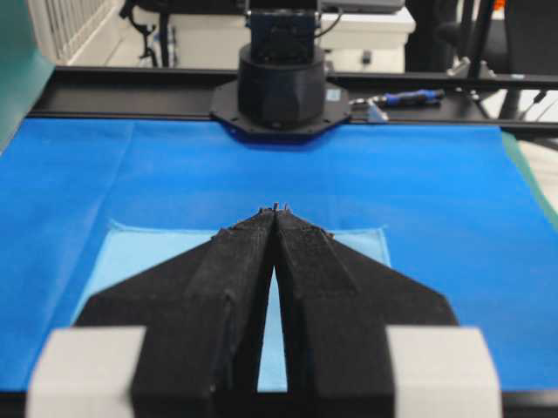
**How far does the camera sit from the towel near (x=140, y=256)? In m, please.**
0.545 m

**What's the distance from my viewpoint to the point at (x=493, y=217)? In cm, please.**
61.3 cm

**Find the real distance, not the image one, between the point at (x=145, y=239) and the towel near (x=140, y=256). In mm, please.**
29 mm

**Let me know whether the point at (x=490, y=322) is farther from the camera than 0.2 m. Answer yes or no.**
Yes

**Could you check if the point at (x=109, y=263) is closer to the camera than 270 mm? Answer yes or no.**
No

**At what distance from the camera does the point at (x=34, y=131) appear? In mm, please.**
780 mm

